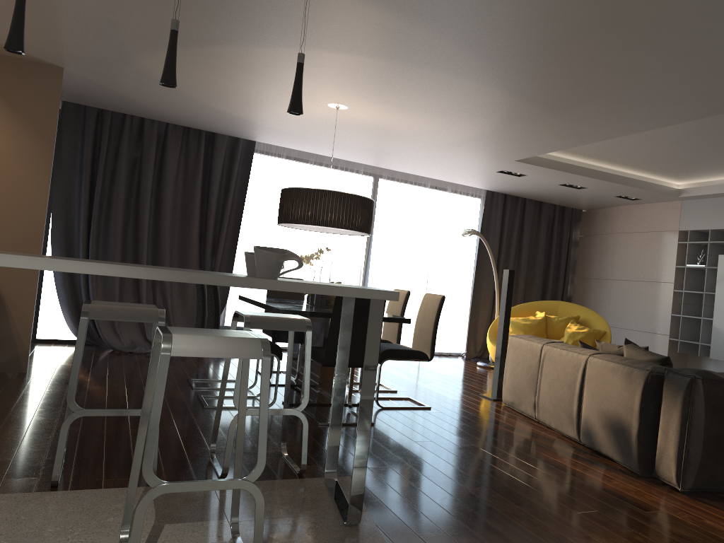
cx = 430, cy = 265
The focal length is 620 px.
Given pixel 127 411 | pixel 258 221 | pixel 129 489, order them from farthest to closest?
pixel 258 221 → pixel 127 411 → pixel 129 489

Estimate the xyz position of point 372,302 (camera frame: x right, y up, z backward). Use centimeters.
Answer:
(-24, -16, -260)

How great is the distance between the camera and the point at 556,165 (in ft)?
23.5

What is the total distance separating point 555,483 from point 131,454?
2293 millimetres

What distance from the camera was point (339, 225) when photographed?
501 centimetres

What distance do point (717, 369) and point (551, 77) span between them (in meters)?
5.42

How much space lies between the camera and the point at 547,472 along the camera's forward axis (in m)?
3.71

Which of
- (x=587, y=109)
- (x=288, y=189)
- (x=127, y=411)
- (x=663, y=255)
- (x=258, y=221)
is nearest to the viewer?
(x=127, y=411)

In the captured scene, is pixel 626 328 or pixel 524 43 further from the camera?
pixel 626 328

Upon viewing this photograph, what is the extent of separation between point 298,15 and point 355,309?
1.93 metres

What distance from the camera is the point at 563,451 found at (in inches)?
168

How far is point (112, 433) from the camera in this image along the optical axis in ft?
11.8

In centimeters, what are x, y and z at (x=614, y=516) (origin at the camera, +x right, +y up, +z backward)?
(91, -124, -307)

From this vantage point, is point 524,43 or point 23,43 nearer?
point 23,43

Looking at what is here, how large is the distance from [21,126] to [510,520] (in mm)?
4782

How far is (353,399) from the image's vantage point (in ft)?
17.4

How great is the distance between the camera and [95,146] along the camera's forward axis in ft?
22.0

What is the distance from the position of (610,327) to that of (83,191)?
705 cm

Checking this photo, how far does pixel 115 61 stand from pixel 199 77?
0.61 metres

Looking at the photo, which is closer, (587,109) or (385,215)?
(587,109)

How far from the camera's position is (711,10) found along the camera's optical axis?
3006mm

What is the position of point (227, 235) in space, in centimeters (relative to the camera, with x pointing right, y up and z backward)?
(-244, 35, -746)

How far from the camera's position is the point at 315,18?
11.8ft
